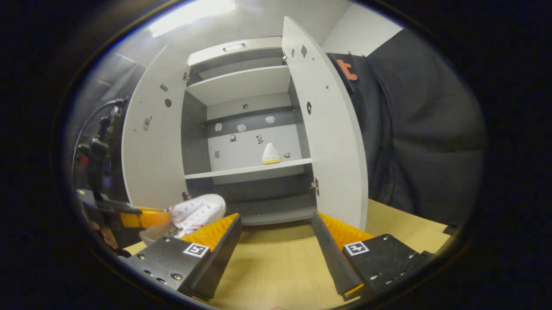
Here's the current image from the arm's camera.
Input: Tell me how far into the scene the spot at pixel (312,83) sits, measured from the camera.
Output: The distance from the camera to the spot at pixel (312,83) comes out to 11.4 in.
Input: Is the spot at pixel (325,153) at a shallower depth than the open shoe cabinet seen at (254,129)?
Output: Yes
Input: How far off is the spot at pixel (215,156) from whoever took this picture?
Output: From the lens, the spot at pixel (215,156) is about 27.8 in away.
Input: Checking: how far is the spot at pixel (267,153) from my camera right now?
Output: From the viewpoint of this photo, the spot at pixel (267,153) is 18.0 in away.
